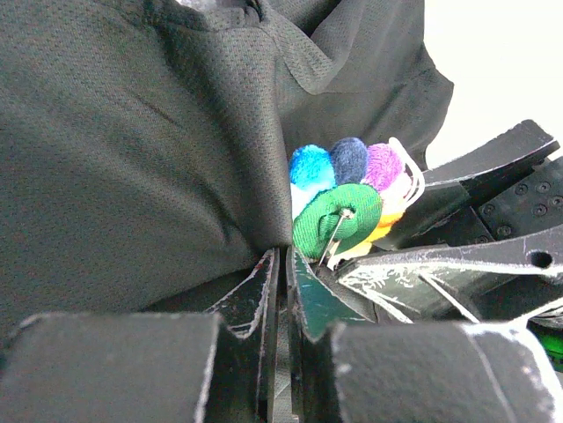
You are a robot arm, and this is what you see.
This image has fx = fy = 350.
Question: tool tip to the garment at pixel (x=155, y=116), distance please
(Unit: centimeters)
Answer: Roughly 7.7 centimeters.

